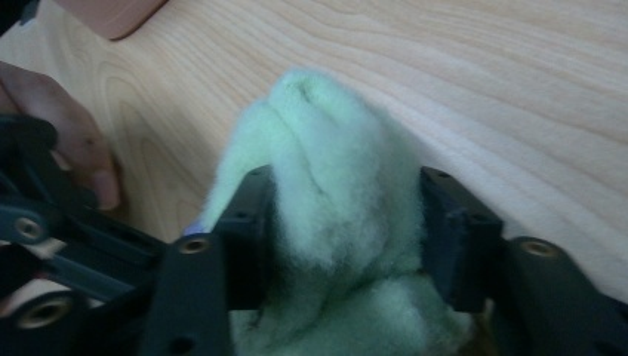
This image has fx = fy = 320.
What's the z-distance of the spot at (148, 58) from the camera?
22.7 cm.
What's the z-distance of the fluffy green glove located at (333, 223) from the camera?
7.5 cm.
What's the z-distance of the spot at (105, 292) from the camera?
7.7 cm.
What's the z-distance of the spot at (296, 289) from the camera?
7.4 cm.
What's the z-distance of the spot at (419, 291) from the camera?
7.7 cm.
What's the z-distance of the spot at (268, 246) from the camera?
7.6 cm.
